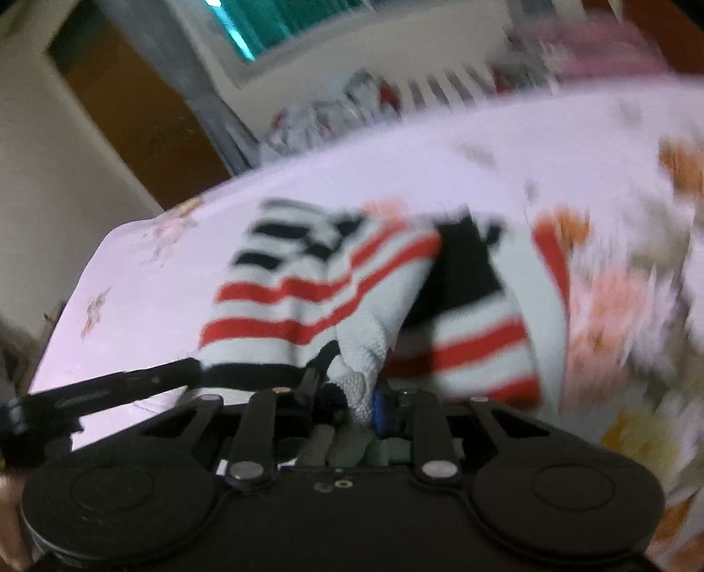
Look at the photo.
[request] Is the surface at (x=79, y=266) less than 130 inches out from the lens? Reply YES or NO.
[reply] YES
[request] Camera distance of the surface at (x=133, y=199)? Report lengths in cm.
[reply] 217.1
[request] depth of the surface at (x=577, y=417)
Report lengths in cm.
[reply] 14.1
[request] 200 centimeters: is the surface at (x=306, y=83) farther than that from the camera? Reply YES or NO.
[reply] NO
